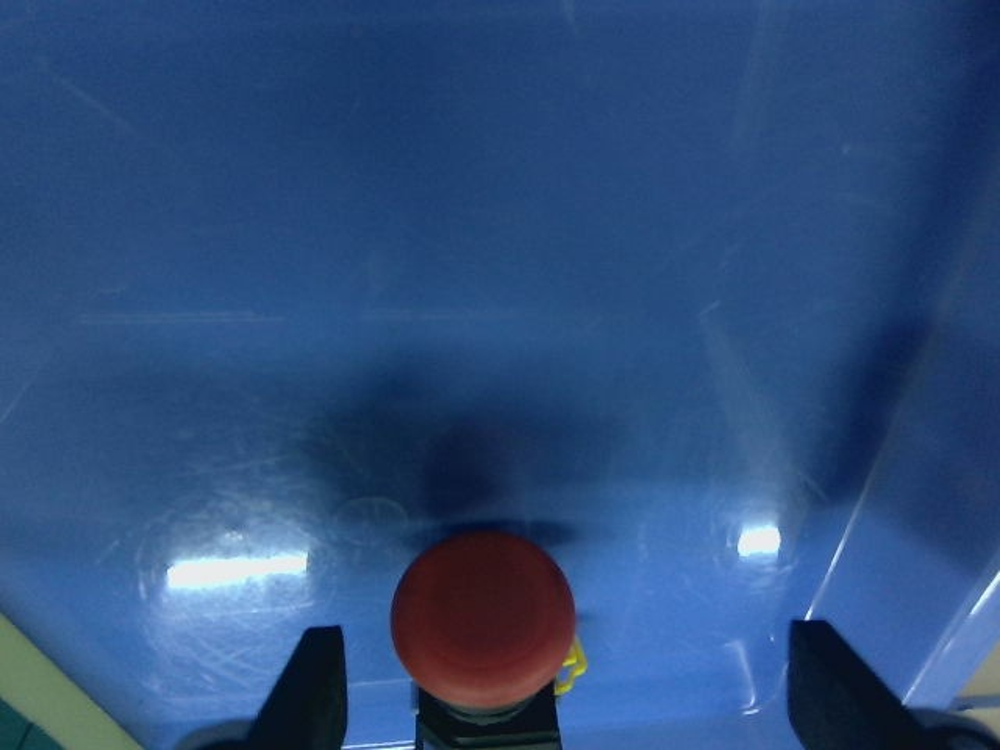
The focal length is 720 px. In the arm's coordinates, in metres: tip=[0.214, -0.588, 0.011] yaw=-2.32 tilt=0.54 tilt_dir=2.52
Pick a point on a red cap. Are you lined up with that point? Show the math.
Red cap: pixel (482, 613)
Going straight down, the gripper lands at: (547, 560)
Gap right in the image ≈ -0.017 m
Gap up in the image ≈ 0.014 m, after correcting for the viewing angle (in raw pixels, the point is below the landing spot)
Image right, in the arm's axes = (cos(yaw), sin(yaw)) = (cos(-2.32), sin(-2.32)) = (-0.681, -0.732)
Image up, in the arm's axes = (-sin(yaw), cos(yaw)) = (0.732, -0.681)
Move = gap right × image right + gap up × image up = -0.017 × (-0.681, -0.732) + 0.014 × (0.732, -0.681) = (0.022, 0.003) m
Goal = tip + move = (0.214, -0.588) + (0.022, 0.003) = (0.236, -0.585) m
Distance to move = √(0.022² + 0.003²) = 0.022 m
Lined up (within 0.02 m)? 0.022 ≥ 0.02, so no
